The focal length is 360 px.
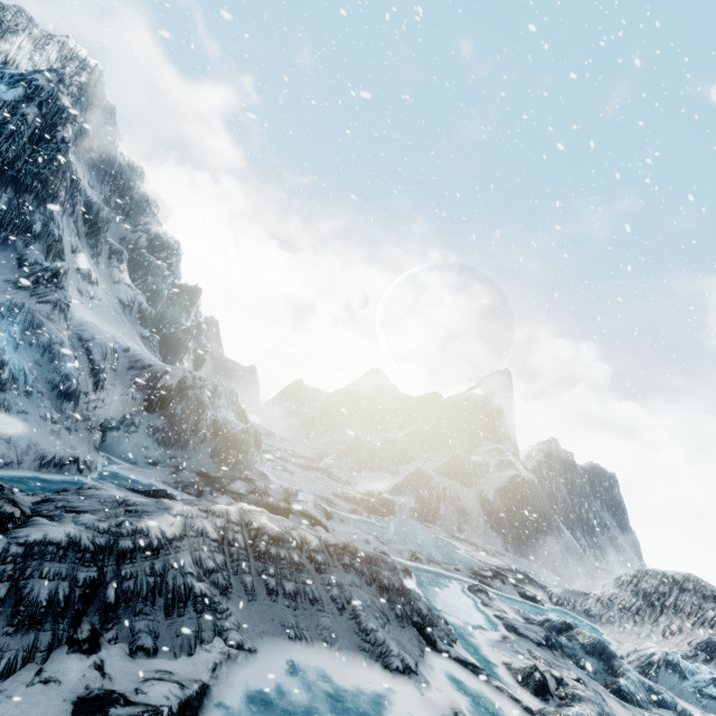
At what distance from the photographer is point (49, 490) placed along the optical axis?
10.8m

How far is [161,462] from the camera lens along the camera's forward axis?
17.9 metres

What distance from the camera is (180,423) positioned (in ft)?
65.5

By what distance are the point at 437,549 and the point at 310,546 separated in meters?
22.0

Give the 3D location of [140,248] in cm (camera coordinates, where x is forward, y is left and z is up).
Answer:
(3634, 2209, 1107)

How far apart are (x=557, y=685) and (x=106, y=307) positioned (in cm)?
3193

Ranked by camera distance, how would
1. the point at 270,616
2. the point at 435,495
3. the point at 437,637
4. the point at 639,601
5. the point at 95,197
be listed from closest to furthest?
the point at 270,616 < the point at 437,637 < the point at 639,601 < the point at 95,197 < the point at 435,495

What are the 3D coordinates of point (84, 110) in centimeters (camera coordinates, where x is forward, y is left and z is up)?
(3238, 2474, 2241)

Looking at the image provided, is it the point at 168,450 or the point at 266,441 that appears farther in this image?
the point at 266,441

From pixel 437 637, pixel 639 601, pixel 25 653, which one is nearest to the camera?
pixel 25 653

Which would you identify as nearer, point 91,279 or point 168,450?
point 168,450

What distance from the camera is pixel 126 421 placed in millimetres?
18344

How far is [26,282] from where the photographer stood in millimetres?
17516

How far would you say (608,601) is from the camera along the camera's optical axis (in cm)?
2431

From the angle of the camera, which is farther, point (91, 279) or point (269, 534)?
point (91, 279)

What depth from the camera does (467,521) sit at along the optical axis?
144ft

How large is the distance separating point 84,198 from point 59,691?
120ft

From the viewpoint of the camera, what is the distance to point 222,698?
5.59 m

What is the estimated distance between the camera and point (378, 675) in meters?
7.88

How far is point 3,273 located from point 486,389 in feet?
251

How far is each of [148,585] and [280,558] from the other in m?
3.62

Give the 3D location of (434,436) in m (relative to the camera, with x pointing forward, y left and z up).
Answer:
(68.31, -14.62, -15.05)

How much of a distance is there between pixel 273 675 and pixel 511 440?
67774mm
